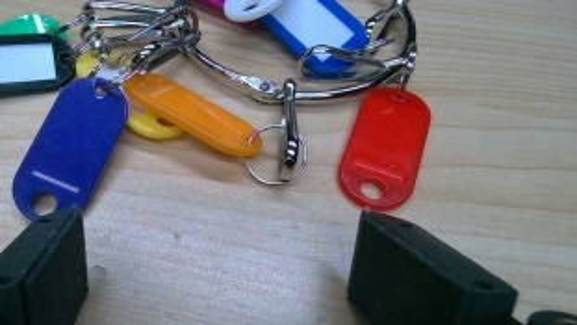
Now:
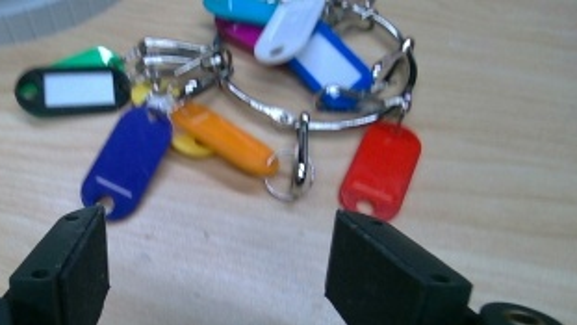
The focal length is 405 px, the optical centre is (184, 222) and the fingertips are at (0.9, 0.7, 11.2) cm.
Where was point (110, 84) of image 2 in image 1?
[50, 57]
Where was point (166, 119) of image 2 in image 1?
[120, 96]
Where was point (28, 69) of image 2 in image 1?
out of view
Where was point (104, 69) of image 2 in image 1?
[42, 39]
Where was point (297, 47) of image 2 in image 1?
[274, 0]
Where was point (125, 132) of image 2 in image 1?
[69, 114]
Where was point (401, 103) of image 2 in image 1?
[403, 65]
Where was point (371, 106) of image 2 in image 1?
[368, 70]
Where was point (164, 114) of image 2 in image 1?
[117, 90]
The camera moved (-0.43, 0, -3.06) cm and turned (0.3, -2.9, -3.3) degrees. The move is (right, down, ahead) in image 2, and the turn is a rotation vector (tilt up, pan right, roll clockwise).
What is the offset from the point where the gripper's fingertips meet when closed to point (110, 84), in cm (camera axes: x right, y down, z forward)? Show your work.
Match in image 1: (50, 57)
Lens distortion: small
Without the rotation = (50, 57) rotated by (-0.3, 2.9, 3.3) degrees = (82, 55)
Disparity in y = 55 - 84 = -29 px
Pixels from centre = 55 - 222 = -167 px
Depth = (focal length * move down - pixels from centre * move ahead) / disparity = (405 * 0 - (-167) * (-3.06)) / (-29) = (0 - 511.02) / (-29) = -511.02 / (-29) = 17.6 cm
Right of the camera = (x - centre x) * depth / focal length = (110 - 184) * 17.6 / 405 = -3.2 cm
Down from the camera = (y - centre y) * depth / focal length = (84 - 222) * 17.6 / 405 = -6.0 cm
From the fingertips = (right, down, depth) - fingertips = (-3.2, -6.0, 17.6) - (0.9, 0.7, 11.2) = (-4.1, -6.7, 6.4) cm
Between the fingers? no
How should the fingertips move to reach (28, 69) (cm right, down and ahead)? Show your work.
Match in image 1: out of view, so can't triangulate
Depth ≈ 16.8 cm
Right of the camera = (x - centre x) * depth / focal length = (28 - 184) * 16.8 / 405 = -6.5 cm
Down from the camera = (y - centre y) * depth / focal length = (69 - 222) * 16.8 / 405 = -6.3 cm
From the fingertips = (right, down, depth) - fingertips = (-6.5, -6.3, 16.8) - (0.9, 0.7, 11.2) = (-7.4, -7.0, 5.6) cm
Between the fingers? no
